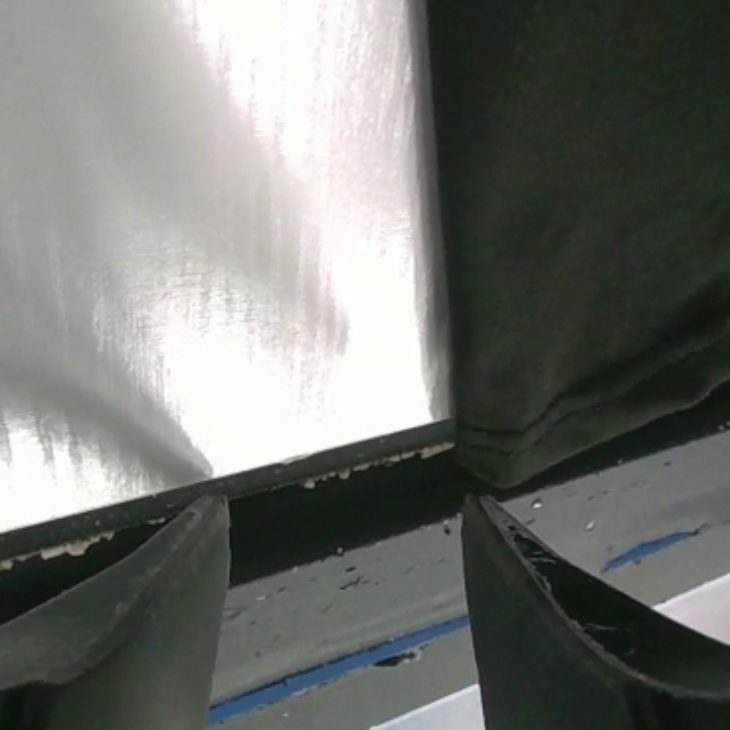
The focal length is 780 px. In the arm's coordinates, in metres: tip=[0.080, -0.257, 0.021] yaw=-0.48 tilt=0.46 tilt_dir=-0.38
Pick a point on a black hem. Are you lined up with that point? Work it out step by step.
Black hem: at (521, 450)
Where the gripper would land: (313, 463)
Offset right in the picture ≈ 0.038 m
Offset up in the picture ≈ 0.003 m
Picture right, in the arm's axes = (cos(yaw), sin(yaw)) = (cos(-0.48), sin(-0.48)) = (0.887, -0.462)
Picture up, in the arm's axes = (-sin(yaw), cos(yaw)) = (0.462, 0.887)
Move = offset right · picture right + offset up · picture up = 0.038 · (0.887, -0.462) + 0.003 · (0.462, 0.887) = (0.035, -0.015) m
New position = tip + move = (0.080, -0.257) + (0.035, -0.015) = (0.115, -0.272) m
Distance to move = √(0.035² + (-0.015)²) = 0.038 m
Lined up (within 0.02 m)? 0.038 ≥ 0.02, so no
